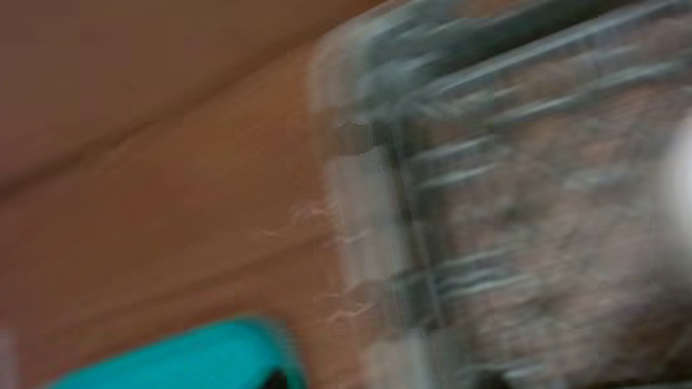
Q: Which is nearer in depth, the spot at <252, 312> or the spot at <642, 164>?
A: spot at <642, 164>
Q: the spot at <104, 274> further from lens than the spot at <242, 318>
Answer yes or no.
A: Yes
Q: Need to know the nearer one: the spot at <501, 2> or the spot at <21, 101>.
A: spot at <501, 2>
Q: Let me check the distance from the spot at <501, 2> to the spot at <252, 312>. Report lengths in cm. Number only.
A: 30.0
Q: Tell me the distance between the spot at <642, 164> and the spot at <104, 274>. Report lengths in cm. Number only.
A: 49.0
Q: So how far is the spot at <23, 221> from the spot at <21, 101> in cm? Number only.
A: 21.5
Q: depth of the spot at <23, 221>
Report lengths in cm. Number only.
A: 62.6
